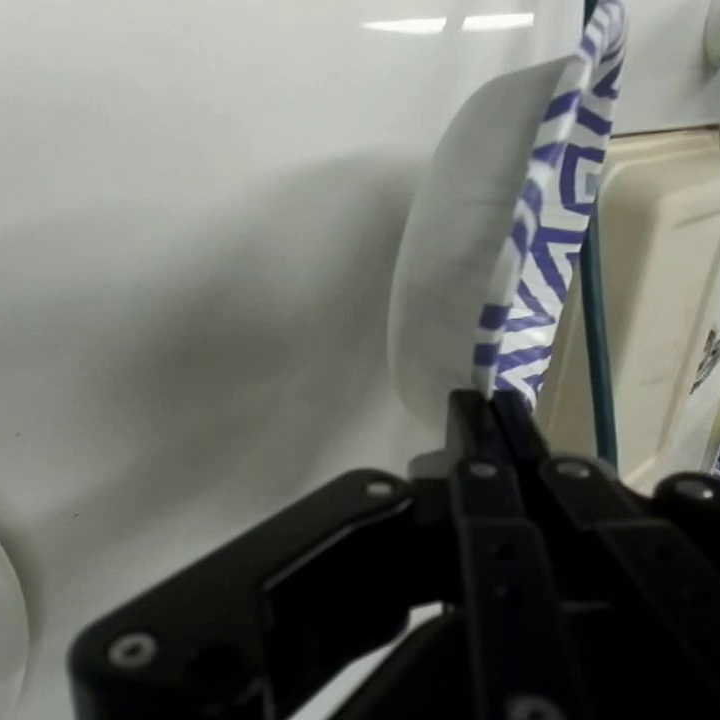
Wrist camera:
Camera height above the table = 21.7 centimetres
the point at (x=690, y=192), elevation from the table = 7.2 centimetres
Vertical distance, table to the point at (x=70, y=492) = 0.0 centimetres
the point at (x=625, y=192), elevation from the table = 5.8 centimetres
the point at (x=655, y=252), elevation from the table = 7.4 centimetres
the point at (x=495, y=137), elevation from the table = 11.2 centimetres
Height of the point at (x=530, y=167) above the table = 12.5 centimetres
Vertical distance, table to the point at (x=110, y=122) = 0.0 centimetres
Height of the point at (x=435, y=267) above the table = 11.0 centimetres
